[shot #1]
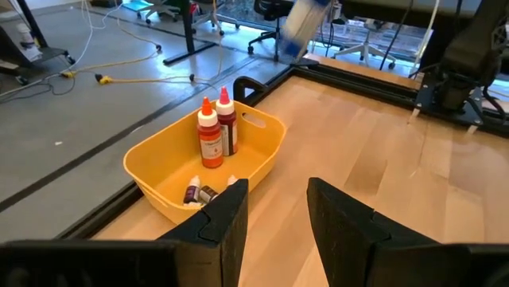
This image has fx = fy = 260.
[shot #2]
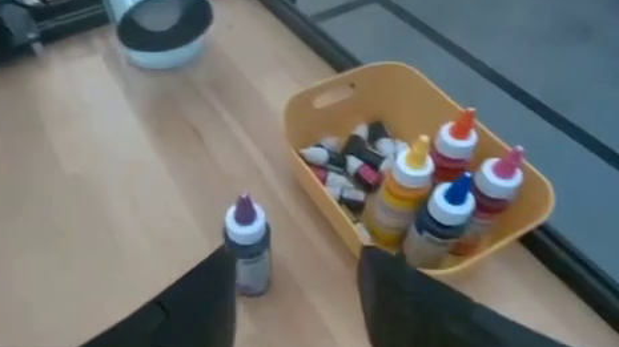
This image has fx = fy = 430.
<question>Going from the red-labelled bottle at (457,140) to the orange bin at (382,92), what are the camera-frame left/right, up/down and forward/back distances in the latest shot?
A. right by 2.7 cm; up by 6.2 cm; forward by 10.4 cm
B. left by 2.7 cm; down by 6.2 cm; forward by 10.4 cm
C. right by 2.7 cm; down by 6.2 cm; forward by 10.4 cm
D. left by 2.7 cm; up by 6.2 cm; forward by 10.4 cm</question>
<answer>D</answer>
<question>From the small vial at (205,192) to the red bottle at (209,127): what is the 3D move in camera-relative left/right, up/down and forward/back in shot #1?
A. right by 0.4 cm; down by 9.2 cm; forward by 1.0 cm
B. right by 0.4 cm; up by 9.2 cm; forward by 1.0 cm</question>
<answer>B</answer>
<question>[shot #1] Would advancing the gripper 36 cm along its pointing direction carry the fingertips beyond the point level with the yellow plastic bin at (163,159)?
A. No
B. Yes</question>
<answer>B</answer>
